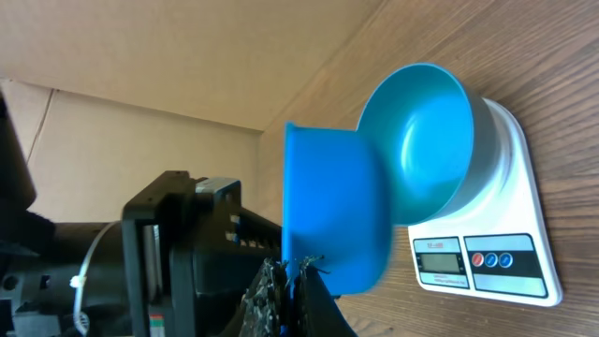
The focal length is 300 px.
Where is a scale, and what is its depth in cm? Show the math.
Pixel: (481, 249)
Edges: (408, 229), (539, 197)
Size in pixels = sqrt((539 - 408)**2 + (229 - 197)**2) = 135 px
Actual size ~ 15.0 cm
Depth = focal length * actual size / size in pixels = 300 * 15.0 / 135 = 33.3 cm
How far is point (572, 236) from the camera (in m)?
0.260
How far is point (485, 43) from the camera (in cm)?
35.1
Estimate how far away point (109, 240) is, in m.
0.139
